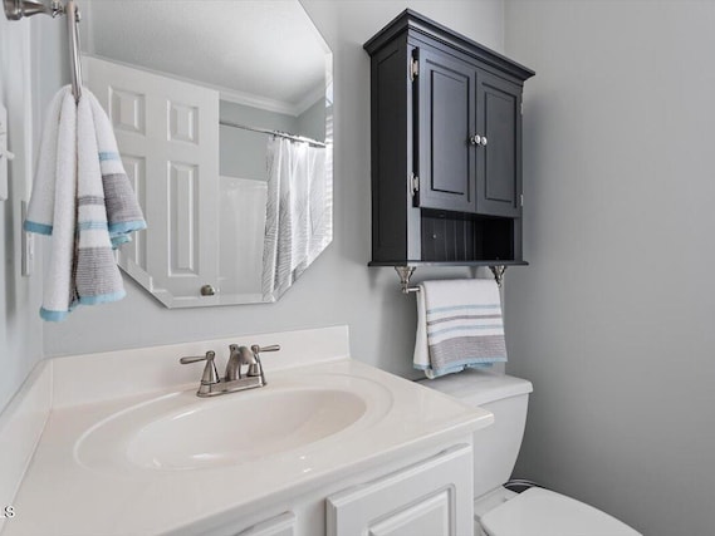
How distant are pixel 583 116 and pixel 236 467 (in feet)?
5.08

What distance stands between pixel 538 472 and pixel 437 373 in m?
0.74

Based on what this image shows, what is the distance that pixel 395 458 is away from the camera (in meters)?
0.66

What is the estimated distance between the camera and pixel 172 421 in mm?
837

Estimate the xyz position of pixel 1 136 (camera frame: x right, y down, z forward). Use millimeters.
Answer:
(-475, -177, 553)

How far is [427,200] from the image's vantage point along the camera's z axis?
1185 millimetres

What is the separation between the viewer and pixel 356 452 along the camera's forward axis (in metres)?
0.63

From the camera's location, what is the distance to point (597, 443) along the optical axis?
139cm

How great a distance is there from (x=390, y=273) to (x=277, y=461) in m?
0.86

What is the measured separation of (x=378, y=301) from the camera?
4.45ft

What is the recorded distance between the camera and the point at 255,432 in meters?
0.93

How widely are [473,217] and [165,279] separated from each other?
1085 mm

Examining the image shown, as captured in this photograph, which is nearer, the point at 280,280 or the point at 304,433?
the point at 304,433

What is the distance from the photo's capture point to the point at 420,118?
3.82 ft

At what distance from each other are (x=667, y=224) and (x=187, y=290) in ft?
4.69

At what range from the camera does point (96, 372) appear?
91 centimetres

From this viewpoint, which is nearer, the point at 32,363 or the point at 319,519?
the point at 319,519

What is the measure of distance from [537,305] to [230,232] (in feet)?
3.95

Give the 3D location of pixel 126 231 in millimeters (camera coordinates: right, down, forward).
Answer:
(-382, -60, 676)

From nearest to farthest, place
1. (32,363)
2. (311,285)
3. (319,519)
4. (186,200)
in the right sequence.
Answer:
(319,519), (32,363), (186,200), (311,285)

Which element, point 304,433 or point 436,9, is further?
point 436,9

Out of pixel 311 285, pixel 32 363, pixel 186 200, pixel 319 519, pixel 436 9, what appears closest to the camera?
pixel 319 519

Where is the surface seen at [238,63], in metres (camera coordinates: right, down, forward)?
(-0.32, -0.56, 1.10)
